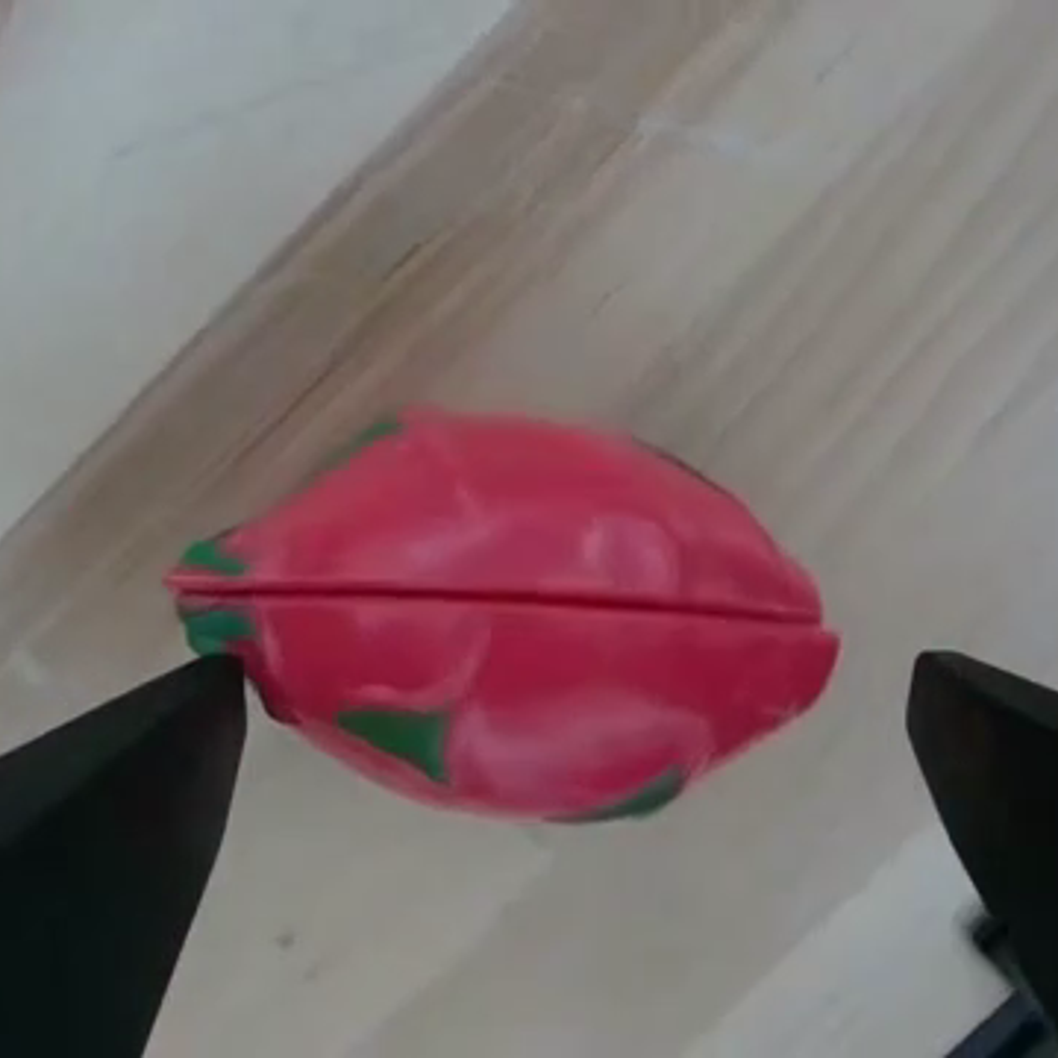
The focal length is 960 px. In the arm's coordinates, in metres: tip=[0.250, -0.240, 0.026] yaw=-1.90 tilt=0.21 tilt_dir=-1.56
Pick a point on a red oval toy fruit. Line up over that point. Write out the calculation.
Red oval toy fruit: pixel (454, 648)
Where the gripper would land: (524, 609)
Gap right in the picture ≈ -0.017 m
Gap up in the picture ≈ 0.012 m, after correcting for the viewing angle (in raw pixels, the point is below the landing spot)
Picture right, in the arm's axes = (cos(yaw), sin(yaw)) = (cos(-1.90), sin(-1.90)) = (-0.323, -0.946)
Picture up, in the arm's axes = (-sin(yaw), cos(yaw)) = (0.946, -0.323)
Move = gap right * picture right + gap up * picture up = -0.017 * (-0.323, -0.946) + 0.012 * (0.946, -0.323) = (0.017, 0.012) m
Goal = tip + move = (0.250, -0.240) + (0.017, 0.012) = (0.267, -0.228) m
Length of the move = sqrt(0.017^2 + 0.012^2) = 0.021 m
Lined up before the move (within 0.02 m)? 0.021 >= 0.02, so no
